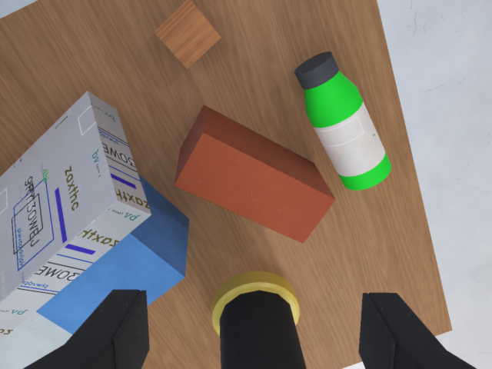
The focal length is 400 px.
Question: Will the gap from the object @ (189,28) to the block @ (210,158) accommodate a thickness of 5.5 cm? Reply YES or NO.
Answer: NO

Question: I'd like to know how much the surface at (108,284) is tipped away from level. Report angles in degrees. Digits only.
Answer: 0

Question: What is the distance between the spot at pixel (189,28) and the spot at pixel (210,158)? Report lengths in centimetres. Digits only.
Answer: 8.7

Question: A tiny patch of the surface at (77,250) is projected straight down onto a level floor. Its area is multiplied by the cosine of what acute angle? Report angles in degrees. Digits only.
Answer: 29

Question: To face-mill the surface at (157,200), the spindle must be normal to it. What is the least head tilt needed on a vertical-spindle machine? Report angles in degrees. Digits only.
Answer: 90

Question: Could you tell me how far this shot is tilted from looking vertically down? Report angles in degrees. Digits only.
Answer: 27

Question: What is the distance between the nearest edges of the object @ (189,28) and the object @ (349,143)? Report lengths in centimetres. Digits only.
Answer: 6.0

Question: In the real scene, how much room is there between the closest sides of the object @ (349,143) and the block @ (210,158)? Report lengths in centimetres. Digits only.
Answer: 1.3

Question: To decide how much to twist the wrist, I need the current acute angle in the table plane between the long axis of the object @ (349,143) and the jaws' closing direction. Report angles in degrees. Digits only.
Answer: 60

